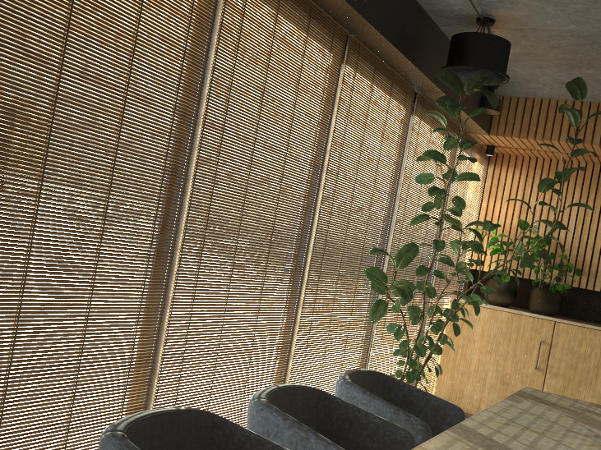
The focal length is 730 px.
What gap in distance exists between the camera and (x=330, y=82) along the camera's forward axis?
491 cm

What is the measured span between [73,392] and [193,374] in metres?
0.89

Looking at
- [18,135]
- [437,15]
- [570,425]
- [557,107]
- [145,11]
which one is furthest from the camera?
[557,107]

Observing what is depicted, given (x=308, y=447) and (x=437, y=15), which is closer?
(x=308, y=447)

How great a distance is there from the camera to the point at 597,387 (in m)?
7.44

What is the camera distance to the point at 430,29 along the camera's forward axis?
5.72m

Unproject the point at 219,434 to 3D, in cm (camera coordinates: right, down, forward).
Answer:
(-30, 78, 268)

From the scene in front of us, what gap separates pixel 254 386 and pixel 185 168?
162 cm

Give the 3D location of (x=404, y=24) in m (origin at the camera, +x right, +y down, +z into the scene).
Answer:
(0.75, -1.43, 5.25)

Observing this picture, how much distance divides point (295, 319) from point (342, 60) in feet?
5.95

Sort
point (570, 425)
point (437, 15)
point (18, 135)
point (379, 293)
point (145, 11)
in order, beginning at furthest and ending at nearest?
point (379, 293) → point (437, 15) → point (570, 425) → point (145, 11) → point (18, 135)

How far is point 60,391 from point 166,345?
2.31 ft

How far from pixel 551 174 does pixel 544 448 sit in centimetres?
598

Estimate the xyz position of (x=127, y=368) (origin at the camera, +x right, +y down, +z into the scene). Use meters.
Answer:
(-0.83, 0.69, 3.50)

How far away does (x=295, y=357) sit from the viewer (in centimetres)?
505

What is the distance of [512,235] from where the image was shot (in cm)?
860

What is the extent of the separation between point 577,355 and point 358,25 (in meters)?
4.60

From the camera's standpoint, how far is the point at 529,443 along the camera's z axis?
10.1 ft

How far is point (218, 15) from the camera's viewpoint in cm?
377

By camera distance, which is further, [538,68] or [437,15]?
[538,68]

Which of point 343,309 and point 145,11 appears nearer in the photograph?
point 145,11

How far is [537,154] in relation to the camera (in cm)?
834

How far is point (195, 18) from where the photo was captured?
3582 millimetres
